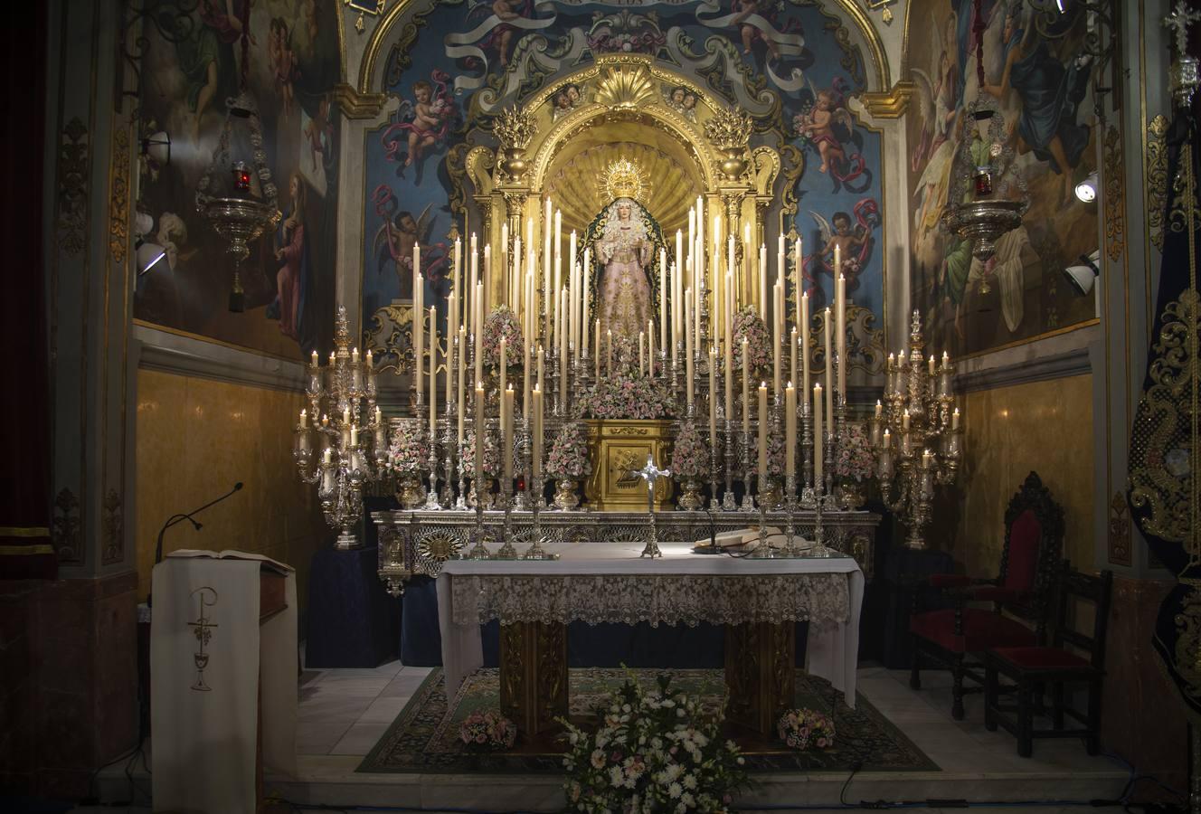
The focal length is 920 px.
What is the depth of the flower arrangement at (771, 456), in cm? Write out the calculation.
Edges: (769, 431), (769, 476)
Real span ≈ 35.6 cm
Apparent span = 476 - 431 = 45 px
Distance from the camera = focal length × real span / apparent span = 920 × 35.6 / 45 = 727.8 cm
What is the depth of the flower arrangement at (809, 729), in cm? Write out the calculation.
Edges: (777, 729), (834, 729)
Real span ≈ 32.6 cm
Apparent span = 834 - 777 = 57 px
Distance from the camera = focal length × real span / apparent span = 920 × 32.6 / 57 = 526.2 cm
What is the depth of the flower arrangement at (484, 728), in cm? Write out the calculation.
Edges: (459, 731), (516, 731)
Real span ≈ 33.1 cm
Apparent span = 516 - 459 = 57 px
Distance from the camera = focal length × real span / apparent span = 920 × 33.1 / 57 = 534.2 cm
